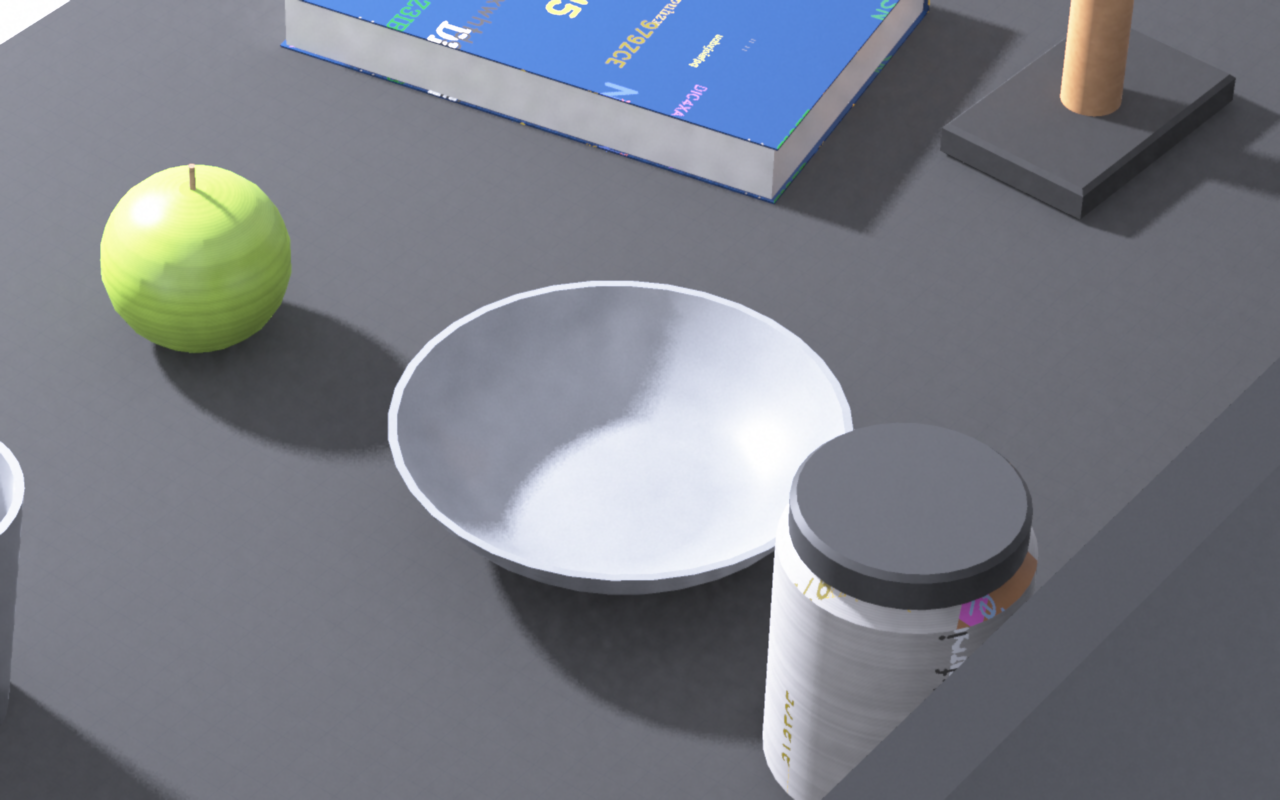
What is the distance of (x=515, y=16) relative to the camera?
1644 mm

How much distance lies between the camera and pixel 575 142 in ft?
5.330

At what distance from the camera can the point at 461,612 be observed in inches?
55.62

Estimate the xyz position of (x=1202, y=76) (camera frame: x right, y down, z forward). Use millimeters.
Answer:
(225, -129, 1646)

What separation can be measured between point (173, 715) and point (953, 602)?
0.899 ft

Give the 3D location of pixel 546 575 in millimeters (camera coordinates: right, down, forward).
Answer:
(-31, 59, 1380)

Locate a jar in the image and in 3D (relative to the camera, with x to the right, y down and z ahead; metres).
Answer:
(885, 588), at (0.076, 0.058, 1.266)

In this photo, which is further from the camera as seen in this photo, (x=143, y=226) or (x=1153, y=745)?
(x=143, y=226)

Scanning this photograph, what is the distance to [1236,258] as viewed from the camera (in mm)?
1579

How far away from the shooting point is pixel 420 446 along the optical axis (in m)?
1.442

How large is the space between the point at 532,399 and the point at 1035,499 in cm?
18.4

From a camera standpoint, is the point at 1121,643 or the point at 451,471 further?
the point at 451,471

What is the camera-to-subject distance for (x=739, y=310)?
1.486m

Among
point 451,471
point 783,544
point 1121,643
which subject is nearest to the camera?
point 1121,643

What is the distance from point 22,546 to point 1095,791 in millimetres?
593

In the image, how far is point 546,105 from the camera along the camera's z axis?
1.623m

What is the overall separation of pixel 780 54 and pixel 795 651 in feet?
1.284

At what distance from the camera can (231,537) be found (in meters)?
1.439
